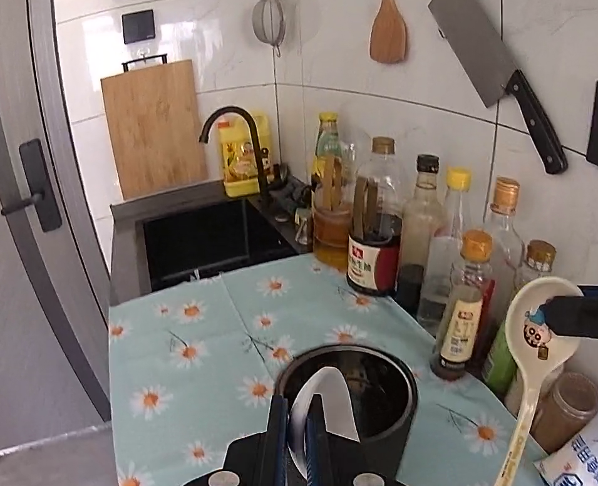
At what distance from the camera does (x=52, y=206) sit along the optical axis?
3.178 ft

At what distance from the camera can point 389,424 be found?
11.55 inches

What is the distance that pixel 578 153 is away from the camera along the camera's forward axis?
1.082ft

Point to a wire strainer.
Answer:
(269,19)

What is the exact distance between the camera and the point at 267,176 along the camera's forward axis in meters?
1.090

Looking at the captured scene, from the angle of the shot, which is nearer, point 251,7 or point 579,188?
point 579,188

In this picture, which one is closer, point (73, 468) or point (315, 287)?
point (315, 287)

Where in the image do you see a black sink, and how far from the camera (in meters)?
[196, 242], 1.098 meters

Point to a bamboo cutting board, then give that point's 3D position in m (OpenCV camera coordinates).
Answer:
[152,129], at (-0.399, -0.325, 0.989)

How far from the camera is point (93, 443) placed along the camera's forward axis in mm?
1293

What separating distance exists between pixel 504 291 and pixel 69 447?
5.554 ft

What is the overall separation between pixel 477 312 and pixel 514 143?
215mm

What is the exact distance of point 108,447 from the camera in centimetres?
128.5

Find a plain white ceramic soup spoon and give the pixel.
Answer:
(329, 399)

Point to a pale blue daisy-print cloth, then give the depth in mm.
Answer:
[196,343], 554 mm

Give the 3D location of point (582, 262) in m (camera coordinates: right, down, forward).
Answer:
(0.316, 0.007, 0.350)

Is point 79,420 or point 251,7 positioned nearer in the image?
point 251,7

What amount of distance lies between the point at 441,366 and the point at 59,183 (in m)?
1.066

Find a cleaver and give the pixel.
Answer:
(496, 74)

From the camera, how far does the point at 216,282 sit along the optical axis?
27.76 inches

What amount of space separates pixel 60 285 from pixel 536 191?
1262 millimetres

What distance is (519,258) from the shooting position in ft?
1.315

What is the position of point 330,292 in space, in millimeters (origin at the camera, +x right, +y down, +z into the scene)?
(54, 84, 660)
